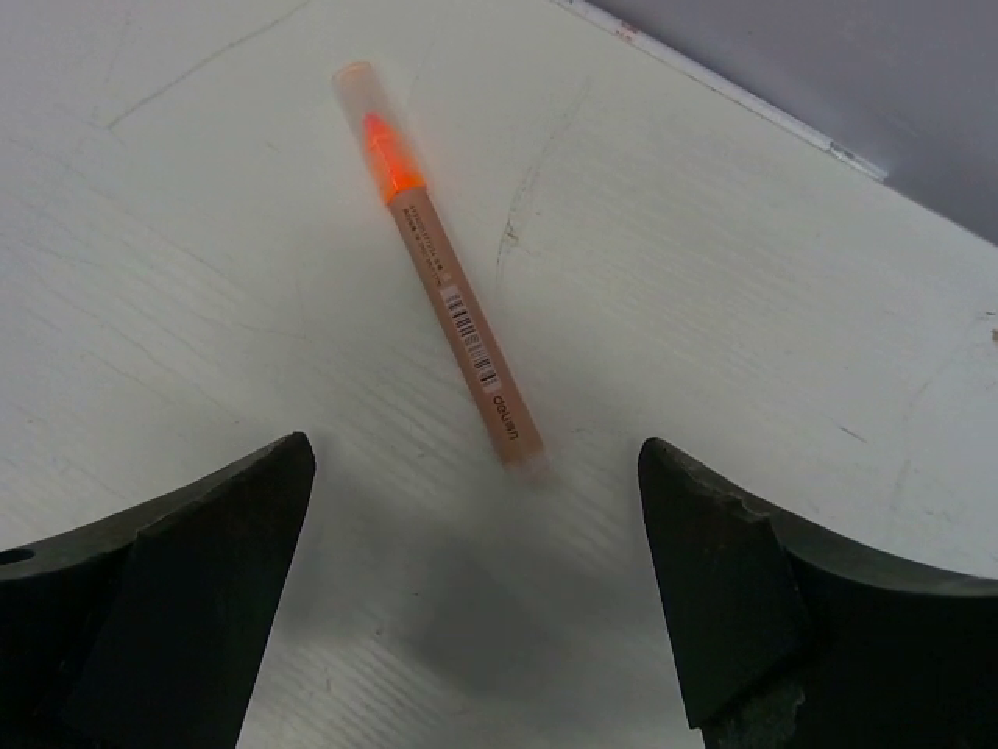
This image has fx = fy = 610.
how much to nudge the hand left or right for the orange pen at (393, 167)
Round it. 2 centimetres left.
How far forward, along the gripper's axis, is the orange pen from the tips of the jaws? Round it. About 7 centimetres.
